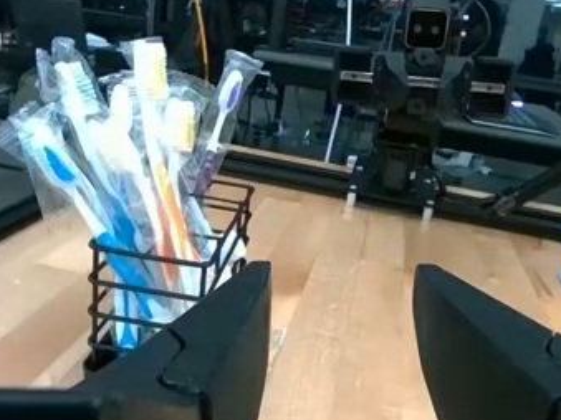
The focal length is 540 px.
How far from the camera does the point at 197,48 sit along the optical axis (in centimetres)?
258.5

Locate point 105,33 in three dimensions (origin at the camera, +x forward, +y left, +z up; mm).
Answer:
(3563, 1174, 1182)

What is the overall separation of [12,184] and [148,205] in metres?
2.904

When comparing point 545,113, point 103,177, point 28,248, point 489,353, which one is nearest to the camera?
point 489,353

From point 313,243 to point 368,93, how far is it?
17.8cm

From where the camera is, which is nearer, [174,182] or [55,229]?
[174,182]

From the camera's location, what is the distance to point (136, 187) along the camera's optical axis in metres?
0.301

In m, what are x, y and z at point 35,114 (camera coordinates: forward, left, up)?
(0.290, 0.132, 0.052)

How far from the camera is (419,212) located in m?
0.754

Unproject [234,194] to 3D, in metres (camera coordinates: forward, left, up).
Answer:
(0.721, 0.062, 0.022)

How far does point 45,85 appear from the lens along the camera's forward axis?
28.7 cm

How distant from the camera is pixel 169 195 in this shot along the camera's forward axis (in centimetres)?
30.6

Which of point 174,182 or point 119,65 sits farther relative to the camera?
point 119,65

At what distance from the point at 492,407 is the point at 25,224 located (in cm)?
55.6

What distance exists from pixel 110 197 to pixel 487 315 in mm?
257

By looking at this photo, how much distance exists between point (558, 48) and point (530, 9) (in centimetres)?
30.8

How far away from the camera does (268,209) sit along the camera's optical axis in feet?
2.277

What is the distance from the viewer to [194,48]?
2.595 meters

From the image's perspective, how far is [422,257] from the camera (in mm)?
616

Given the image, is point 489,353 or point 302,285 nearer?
point 489,353

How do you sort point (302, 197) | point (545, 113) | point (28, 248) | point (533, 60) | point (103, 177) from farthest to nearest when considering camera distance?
1. point (533, 60)
2. point (545, 113)
3. point (302, 197)
4. point (28, 248)
5. point (103, 177)

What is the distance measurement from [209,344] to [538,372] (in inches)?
1.59

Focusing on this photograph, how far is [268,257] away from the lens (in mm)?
563
